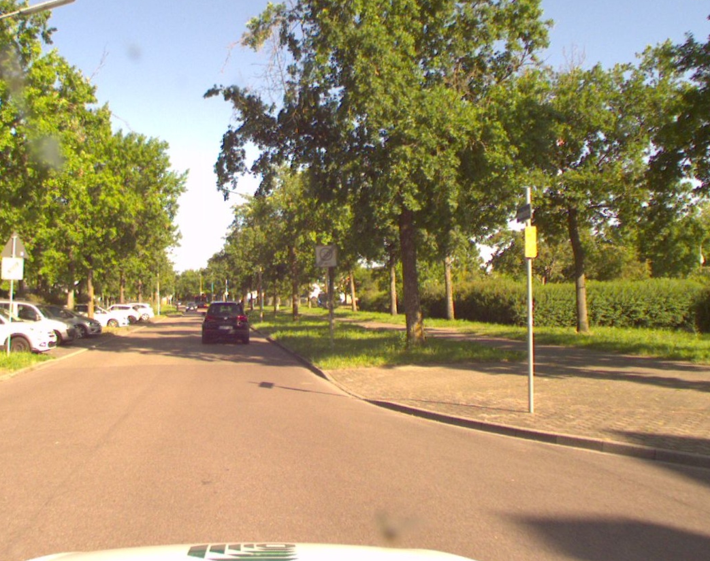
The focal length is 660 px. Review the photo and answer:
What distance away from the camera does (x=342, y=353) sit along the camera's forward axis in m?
17.1

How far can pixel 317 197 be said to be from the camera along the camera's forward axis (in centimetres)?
1800

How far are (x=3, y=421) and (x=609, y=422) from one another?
306 inches

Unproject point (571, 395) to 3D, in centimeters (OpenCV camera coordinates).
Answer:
(313, 173, 1077)

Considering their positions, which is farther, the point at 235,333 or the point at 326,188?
the point at 235,333

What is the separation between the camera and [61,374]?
47.9 feet

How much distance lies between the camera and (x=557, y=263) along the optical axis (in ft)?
190

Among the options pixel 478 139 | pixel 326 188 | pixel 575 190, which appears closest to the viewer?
pixel 478 139

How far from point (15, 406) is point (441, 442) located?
259 inches

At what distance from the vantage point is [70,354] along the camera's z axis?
20492mm

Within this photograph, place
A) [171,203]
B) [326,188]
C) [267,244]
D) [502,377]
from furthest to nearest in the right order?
[267,244]
[171,203]
[326,188]
[502,377]

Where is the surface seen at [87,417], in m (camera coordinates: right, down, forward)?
(-3.74, 1.88, 8.60)

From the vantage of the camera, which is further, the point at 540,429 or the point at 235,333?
the point at 235,333

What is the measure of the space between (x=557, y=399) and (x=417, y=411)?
2107mm

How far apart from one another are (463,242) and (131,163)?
653 inches

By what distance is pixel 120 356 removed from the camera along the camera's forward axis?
19517 millimetres

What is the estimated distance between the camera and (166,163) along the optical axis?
31.5 meters

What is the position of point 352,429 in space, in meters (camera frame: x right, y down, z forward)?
(-0.10, 1.84, 8.34)

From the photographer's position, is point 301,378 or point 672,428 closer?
point 672,428

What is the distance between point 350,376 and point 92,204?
25168 millimetres

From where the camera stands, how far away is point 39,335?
18808 millimetres

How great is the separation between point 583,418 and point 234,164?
12.8m

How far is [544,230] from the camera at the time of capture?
2692cm
